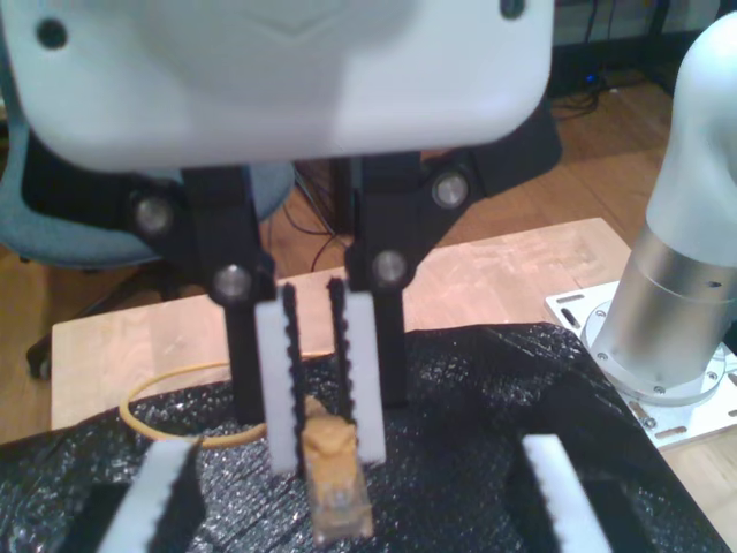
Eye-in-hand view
**Question:** camera to the spot at pixel 577,440 distance pls
Tell me briefly.
**Answer:** Estimated at 479 mm.

**Question:** Give me the depth of the spot at pixel 309,33. Tell me briefly.
**Answer:** Depth: 102 mm.

**Question:** Is the gap between the camera and the spot at pixel 267,136 smaller than 70 mm? True or false?
**Answer:** False.

**Question:** Quick one: depth of the spot at pixel 45,395? Tell me briefly.
**Answer:** Around 1435 mm.

**Question:** Is the spot at pixel 386,275 at a shallower depth than the spot at pixel 470,57? True or false?
**Answer:** False.

